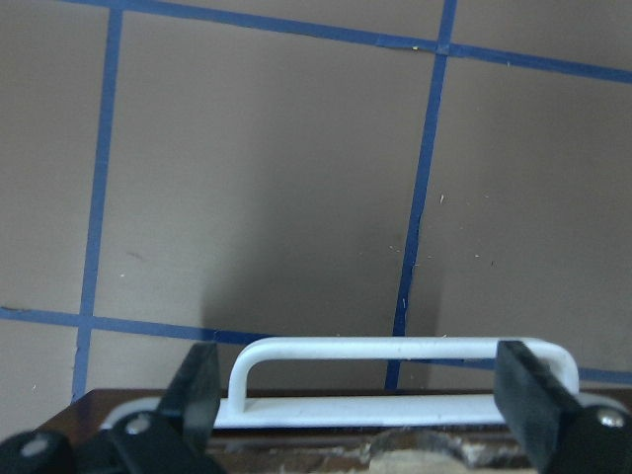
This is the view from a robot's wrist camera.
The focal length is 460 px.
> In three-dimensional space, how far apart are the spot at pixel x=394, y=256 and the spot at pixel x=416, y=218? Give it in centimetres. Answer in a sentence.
The distance from the spot at pixel x=394, y=256 to the spot at pixel x=416, y=218 is 3.3 cm.
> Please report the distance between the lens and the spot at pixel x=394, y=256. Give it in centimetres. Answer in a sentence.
The spot at pixel x=394, y=256 lies at roughly 35.8 cm from the camera.
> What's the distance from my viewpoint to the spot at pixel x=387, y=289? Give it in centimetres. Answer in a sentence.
Measured from the camera, the spot at pixel x=387, y=289 is 35.9 cm away.
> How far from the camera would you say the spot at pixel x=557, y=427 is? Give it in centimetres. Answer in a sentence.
Judging by eye, the spot at pixel x=557, y=427 is 10.4 cm from the camera.
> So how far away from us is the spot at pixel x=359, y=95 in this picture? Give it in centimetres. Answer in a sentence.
The depth of the spot at pixel x=359, y=95 is 34.7 cm.
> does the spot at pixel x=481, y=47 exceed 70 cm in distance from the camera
no
